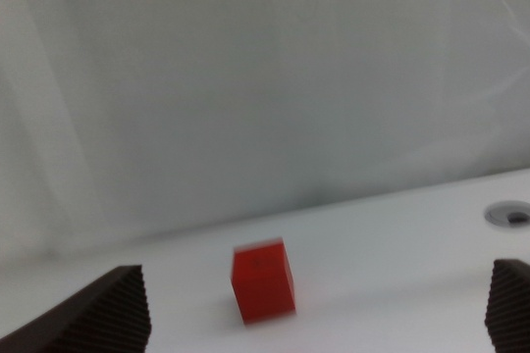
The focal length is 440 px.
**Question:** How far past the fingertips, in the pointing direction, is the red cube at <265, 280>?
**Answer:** 23.9 centimetres

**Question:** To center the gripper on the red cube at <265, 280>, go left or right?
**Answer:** left

